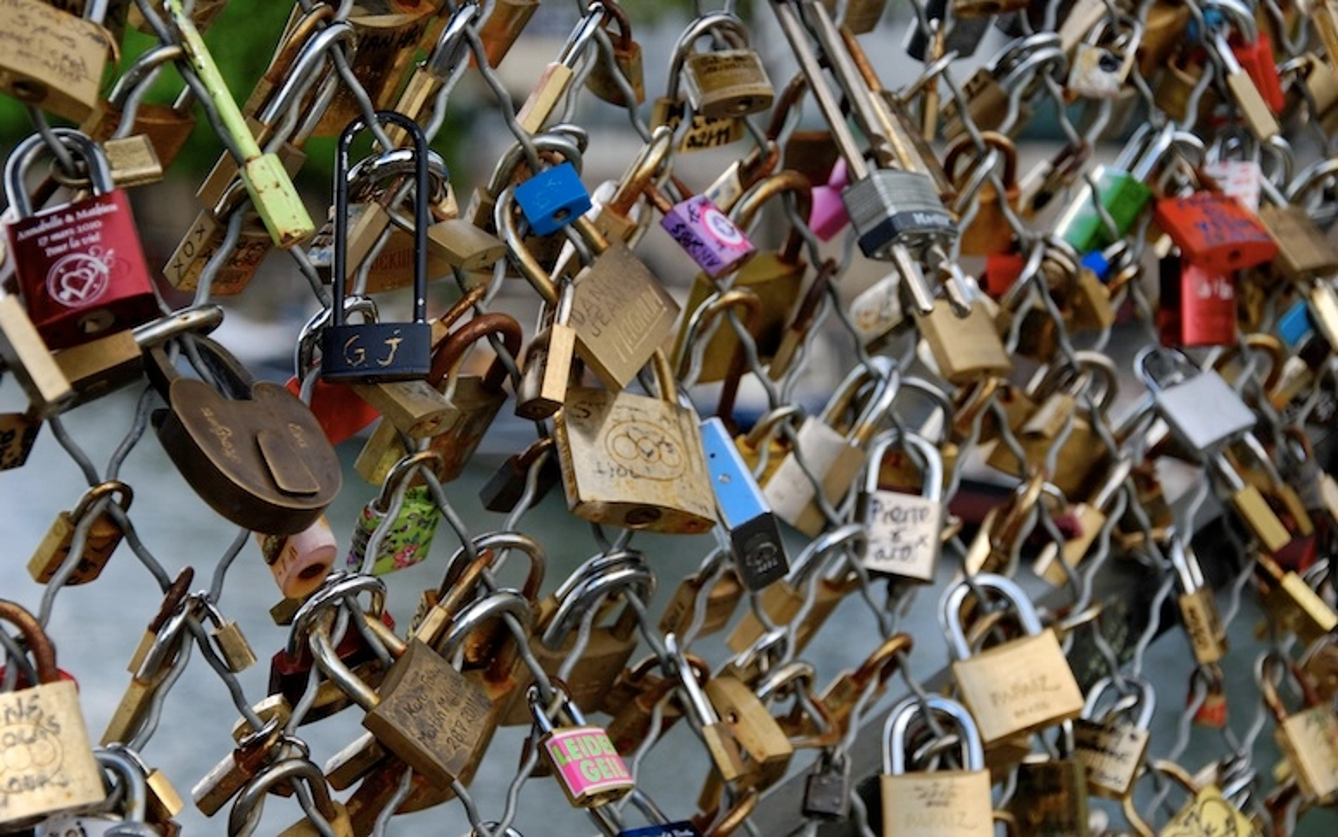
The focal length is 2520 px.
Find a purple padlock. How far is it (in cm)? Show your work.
Location: (705, 233)
Endpoints: (648, 188), (741, 263)
Size in pixels = sqrt((741 - 648)^2 + (263 - 188)^2) = 119 px
Physical size ≈ 4.5 cm
Distance = focal length * physical size / size in pixels = 2520 * 4.5 / 119 = 95.3 cm
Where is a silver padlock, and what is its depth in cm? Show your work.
Location: (1193, 401)
Endpoints: (1140, 352), (1235, 437)
Size in pixels = sqrt((1235 - 1140)^2 + (437 - 352)^2) = 127 px
Physical size ≈ 5.9 cm
Distance = focal length * physical size / size in pixels = 2520 * 5.9 / 127 = 117.1 cm
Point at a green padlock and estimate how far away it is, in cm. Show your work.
Location: (1116, 192)
Endpoints: (1072, 245), (1173, 123)
Size in pixels = sqrt((1173 - 1072)^2 + (245 - 123)^2) = 158 px
Physical size ≈ 7.4 cm
Distance = focal length * physical size / size in pixels = 2520 * 7.4 / 158 = 118.0 cm
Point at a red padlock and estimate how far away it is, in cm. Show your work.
Location: (1216, 232)
Endpoints: (1155, 207), (1276, 256)
Size in pixels = sqrt((1276 - 1155)^2 + (256 - 207)^2) = 131 px
Physical size ≈ 6.0 cm
Distance = focal length * physical size / size in pixels = 2520 * 6.0 / 131 = 115.4 cm
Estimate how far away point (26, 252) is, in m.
0.783
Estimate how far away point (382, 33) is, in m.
0.876
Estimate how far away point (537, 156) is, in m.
0.888
